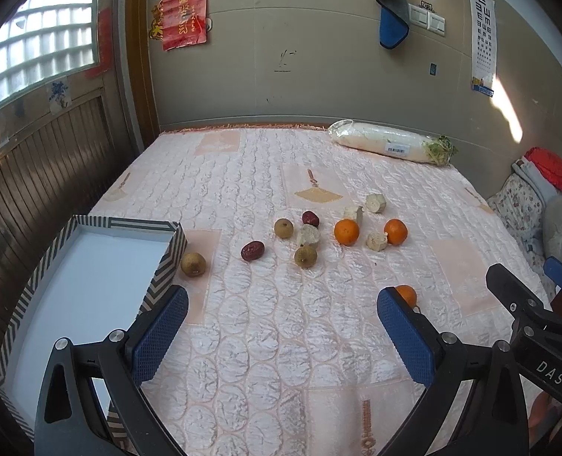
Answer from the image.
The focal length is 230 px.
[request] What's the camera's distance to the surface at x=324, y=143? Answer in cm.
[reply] 52.1 centimeters.
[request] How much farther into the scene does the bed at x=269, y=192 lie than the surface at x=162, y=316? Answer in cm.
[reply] 28.5 centimeters.
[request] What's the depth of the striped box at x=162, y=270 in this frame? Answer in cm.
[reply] 21.4 centimeters.
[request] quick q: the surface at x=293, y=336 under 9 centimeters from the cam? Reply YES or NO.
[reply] NO.
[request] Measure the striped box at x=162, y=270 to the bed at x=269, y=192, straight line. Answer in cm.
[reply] 21.0 centimeters.
